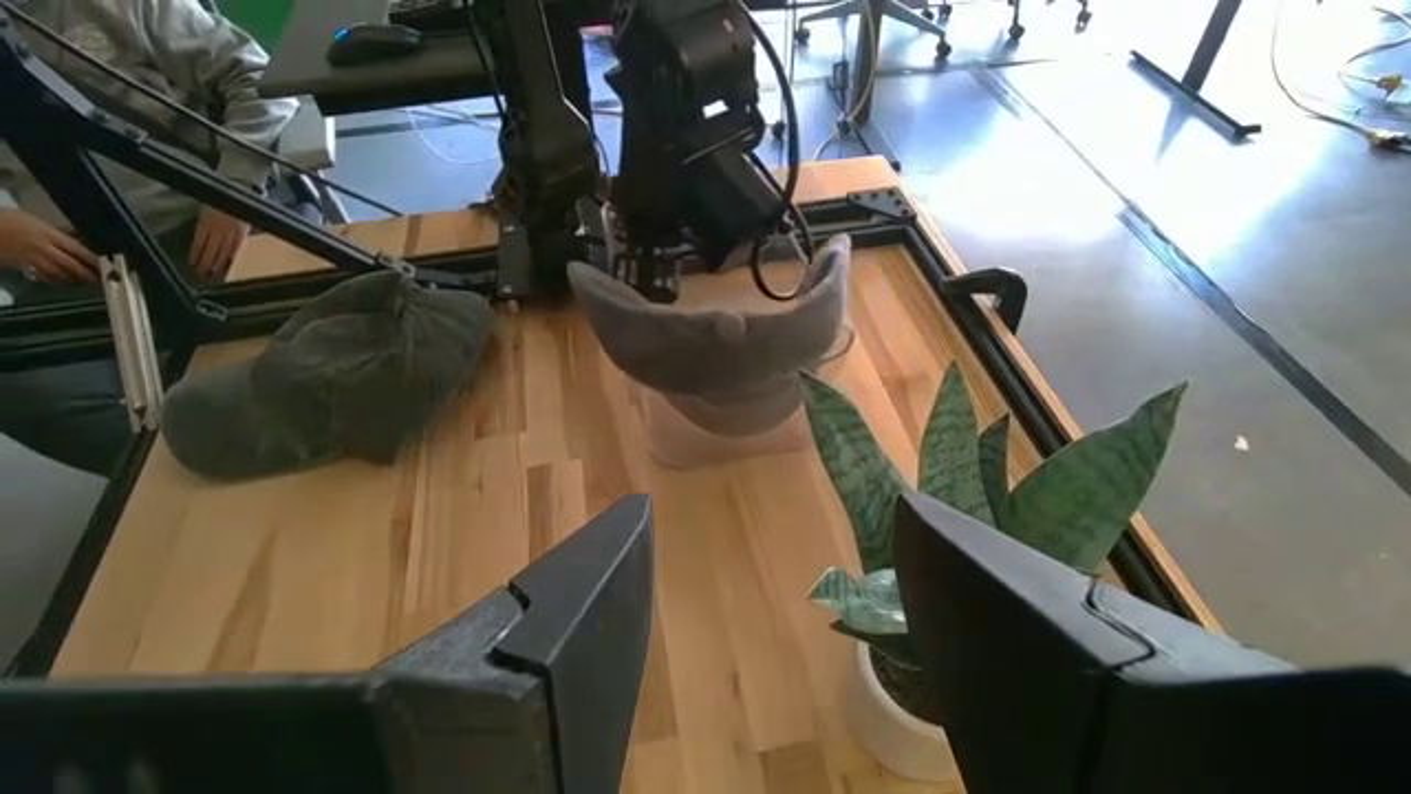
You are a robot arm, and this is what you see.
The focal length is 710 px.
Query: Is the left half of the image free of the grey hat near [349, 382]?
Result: no
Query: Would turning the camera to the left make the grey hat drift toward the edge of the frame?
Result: no
